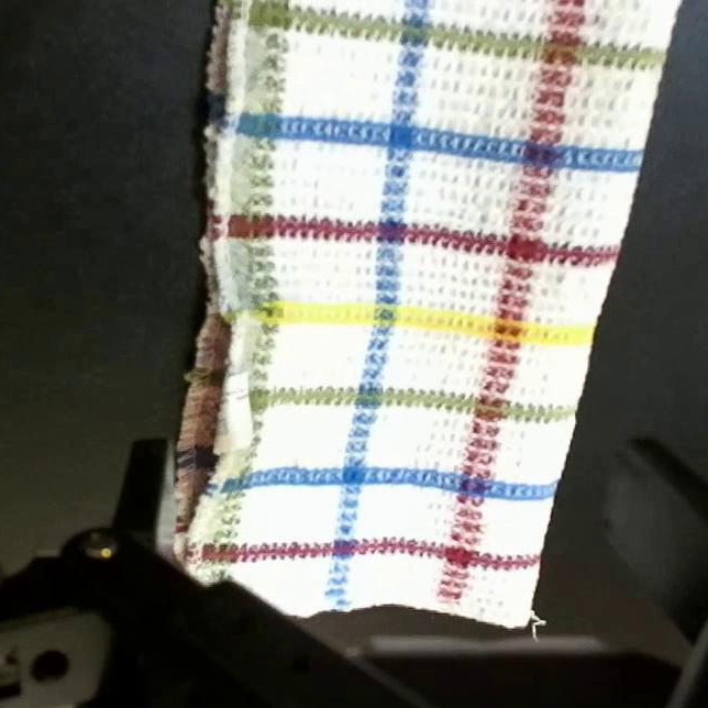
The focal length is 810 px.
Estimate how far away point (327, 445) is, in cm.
27.6
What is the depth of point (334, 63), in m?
0.24
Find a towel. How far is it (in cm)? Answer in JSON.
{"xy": [429, 128], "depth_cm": 24.8}
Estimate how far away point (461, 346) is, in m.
0.27
